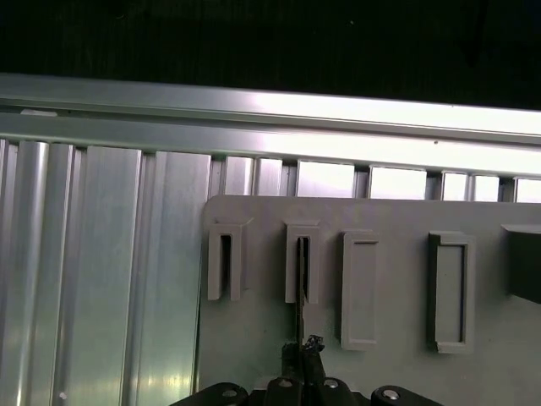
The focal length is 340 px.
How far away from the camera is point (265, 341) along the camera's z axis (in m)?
0.180

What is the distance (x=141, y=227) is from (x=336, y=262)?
10.8cm

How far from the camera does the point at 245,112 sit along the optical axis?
0.599ft

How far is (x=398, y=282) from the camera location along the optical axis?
177 mm

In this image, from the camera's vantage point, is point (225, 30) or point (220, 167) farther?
point (225, 30)

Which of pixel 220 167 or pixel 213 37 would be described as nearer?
pixel 220 167

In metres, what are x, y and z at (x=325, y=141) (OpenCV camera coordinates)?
(0.031, -0.036, 0.184)

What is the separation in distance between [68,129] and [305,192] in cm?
13.6

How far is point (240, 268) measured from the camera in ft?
0.518

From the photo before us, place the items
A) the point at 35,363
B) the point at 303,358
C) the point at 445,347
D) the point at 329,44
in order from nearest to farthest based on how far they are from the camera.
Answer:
the point at 303,358 → the point at 445,347 → the point at 35,363 → the point at 329,44

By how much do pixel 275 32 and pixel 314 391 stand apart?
104.9cm

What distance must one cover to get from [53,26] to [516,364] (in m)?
1.297

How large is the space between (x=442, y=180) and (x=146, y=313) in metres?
0.180

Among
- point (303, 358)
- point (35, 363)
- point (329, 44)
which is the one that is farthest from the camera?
point (329, 44)

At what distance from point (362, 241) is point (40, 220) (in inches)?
6.94

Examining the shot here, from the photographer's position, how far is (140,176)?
0.608ft

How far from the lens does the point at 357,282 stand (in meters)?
0.169

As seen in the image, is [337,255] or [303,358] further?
[337,255]

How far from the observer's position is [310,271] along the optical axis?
0.155 metres

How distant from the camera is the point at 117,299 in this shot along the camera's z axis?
18.6 cm

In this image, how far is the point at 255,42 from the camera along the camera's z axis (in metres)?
0.985

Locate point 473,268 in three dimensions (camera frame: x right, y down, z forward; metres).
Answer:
(0.103, 0.031, 0.167)

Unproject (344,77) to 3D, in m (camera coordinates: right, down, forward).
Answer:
(0.221, -0.383, 0.983)
